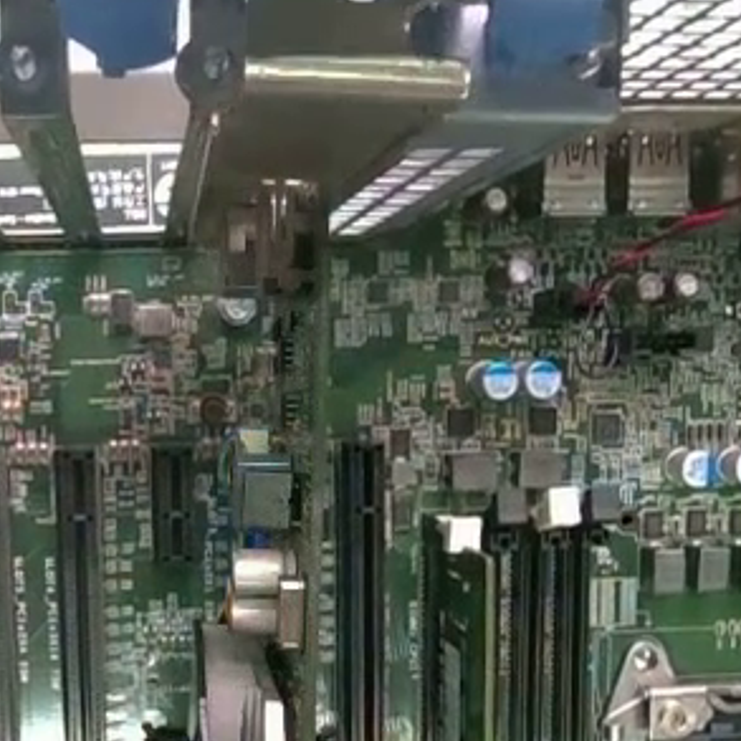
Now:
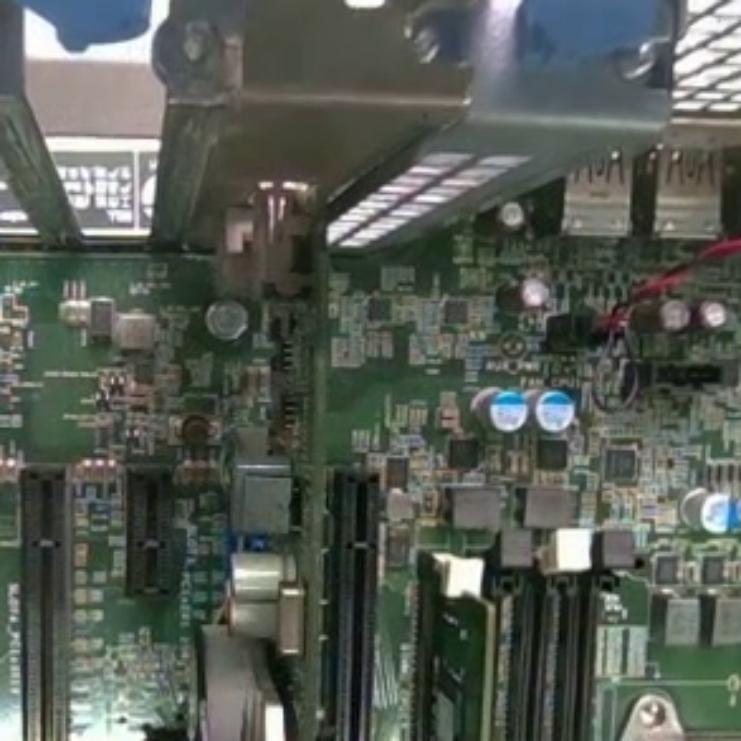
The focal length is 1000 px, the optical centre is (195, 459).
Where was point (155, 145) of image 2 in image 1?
[169, 150]
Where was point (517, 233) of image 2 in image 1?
[502, 217]
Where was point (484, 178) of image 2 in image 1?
[465, 167]
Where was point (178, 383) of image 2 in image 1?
[194, 366]
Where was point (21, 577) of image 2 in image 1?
[56, 551]
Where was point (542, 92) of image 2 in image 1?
[508, 93]
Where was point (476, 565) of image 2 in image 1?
[475, 522]
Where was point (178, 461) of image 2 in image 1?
[197, 438]
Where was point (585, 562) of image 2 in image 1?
[576, 518]
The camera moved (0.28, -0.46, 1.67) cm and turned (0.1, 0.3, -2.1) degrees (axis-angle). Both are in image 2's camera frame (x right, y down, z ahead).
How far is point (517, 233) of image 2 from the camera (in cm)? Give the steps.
Same point in image 1: (502, 217)
Lens distortion: small
Corrected for the turn = (502, 217) rotated by (-0.1, -0.3, 2.1) degrees = (505, 231)
Parallax in x = 505 - 517 = -12 px
Pixels from centre = 505 - 195 = 310 px
Depth = (focal length * move right - pixels from centre * move ahead) / parallax = (1000 * 0.28 - 310 * 1.67) / (-12) = (280 - 517.7) / (-12) = -237.7 / (-12) = 19.8 cm
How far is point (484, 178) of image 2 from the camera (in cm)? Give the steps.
Same point in image 1: (465, 167)
Lens distortion: small
Corrected for the turn = (465, 167) rotated by (-0.1, -0.3, 2.1) degrees = (470, 179)
Parallax in x = 470 - 484 = -14 px
Pixels from centre = 470 - 195 = 275 px
Depth = (focal length * move right - pixels from centre * move ahead) / parallax = (1000 * 0.28 - 275 * 1.67) / (-14) = (280 - 459.25) / (-14) = -179.25 / (-14) = 12.8 cm
